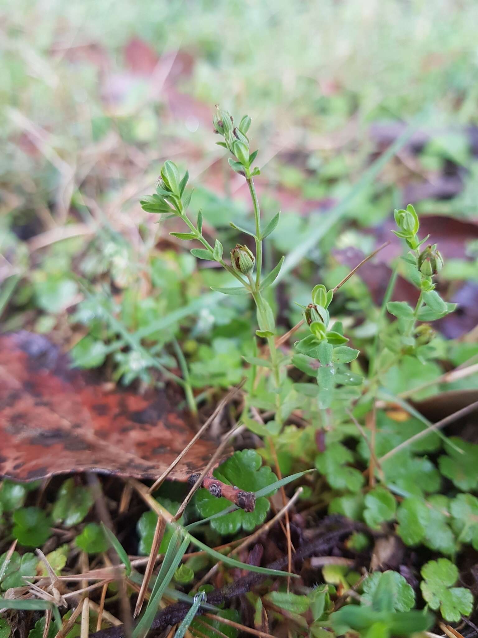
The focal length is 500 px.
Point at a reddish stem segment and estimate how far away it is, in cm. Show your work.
Location: (227, 492)
Endpoints: (190, 475), (255, 504)
Span in the image = sqrt((255 - 190)**2 + (504 - 475)**2) = 71 px
True span ~ 1.7 cm
Depth = focal length * true span / span in the image = 500 * 1.7 / 71 = 12.0 cm
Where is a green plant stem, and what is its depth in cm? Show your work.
Location: (259, 296)
Endpoints: (248, 177), (280, 422)
Span in the image = sqrt((280 - 248)**2 + (422 - 177)**2) = 247 px
True span ~ 6.1 cm
Depth = focal length * true span / span in the image = 500 * 6.1 / 247 = 12.3 cm
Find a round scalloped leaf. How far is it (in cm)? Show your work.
Location: (445, 589)
Endpoints: (428, 561), (461, 617)
Span in the image = sqrt((461 - 428)**2 + (617 - 561)**2) = 65 px
True span ~ 1.6 cm
Depth = focal length * true span / span in the image = 500 * 1.6 / 65 = 12.3 cm
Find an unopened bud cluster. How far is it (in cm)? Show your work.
Location: (412, 238)
Endpoints: (401, 209), (433, 287)
Span in the image = sqrt((433 - 401)**2 + (287 - 209)**2) = 84 px
True span ~ 2.0 cm
Depth = focal length * true span / span in the image = 500 * 2.0 / 84 = 11.9 cm
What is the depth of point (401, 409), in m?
0.165
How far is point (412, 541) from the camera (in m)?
0.134
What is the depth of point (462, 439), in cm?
15.4
